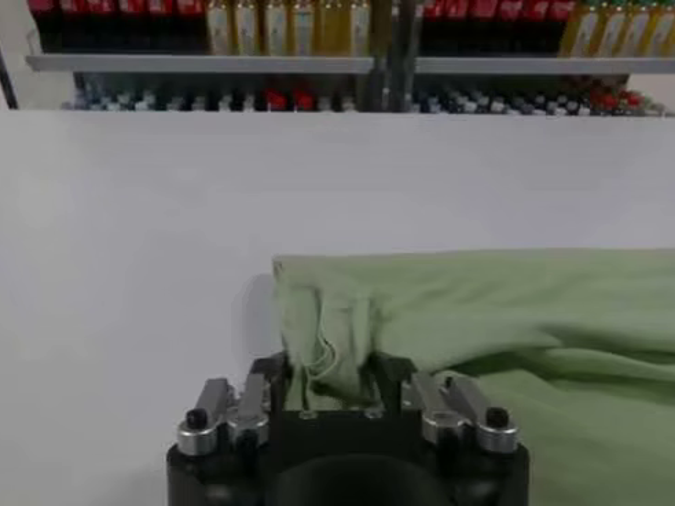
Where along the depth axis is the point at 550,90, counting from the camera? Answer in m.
about 1.55 meters
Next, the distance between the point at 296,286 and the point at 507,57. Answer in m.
about 1.22 meters
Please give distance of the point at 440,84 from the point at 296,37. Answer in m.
about 0.54 meters
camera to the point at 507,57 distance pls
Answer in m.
about 1.26 meters
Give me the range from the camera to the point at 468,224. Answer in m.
about 0.38 meters
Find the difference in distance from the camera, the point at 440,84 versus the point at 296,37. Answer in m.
about 0.32 meters
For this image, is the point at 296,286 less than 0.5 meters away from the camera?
yes
